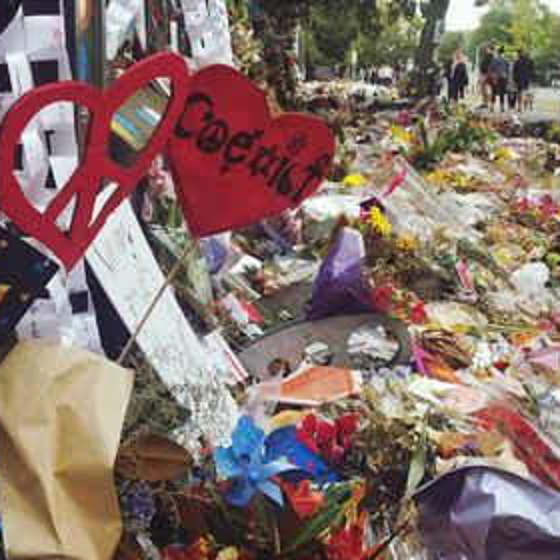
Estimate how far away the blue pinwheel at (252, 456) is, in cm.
200.6
